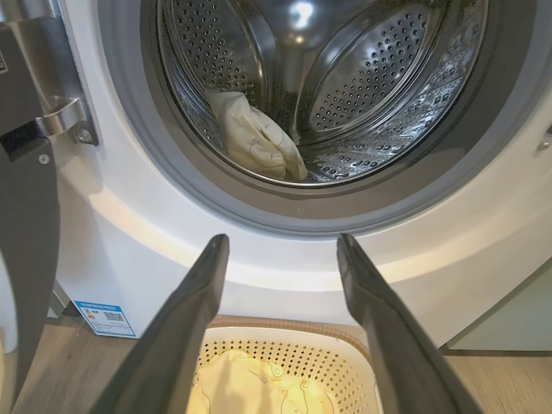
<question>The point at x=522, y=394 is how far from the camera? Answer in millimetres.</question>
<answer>512 millimetres</answer>
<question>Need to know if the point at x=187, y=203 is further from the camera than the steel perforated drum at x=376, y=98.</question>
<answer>no</answer>
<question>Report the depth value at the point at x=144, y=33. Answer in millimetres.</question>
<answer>190 millimetres</answer>
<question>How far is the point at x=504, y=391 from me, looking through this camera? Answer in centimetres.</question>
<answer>51.2 centimetres</answer>
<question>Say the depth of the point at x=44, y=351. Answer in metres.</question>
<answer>0.493 metres</answer>
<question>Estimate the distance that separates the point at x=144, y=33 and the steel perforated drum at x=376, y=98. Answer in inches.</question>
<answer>19.1 inches</answer>
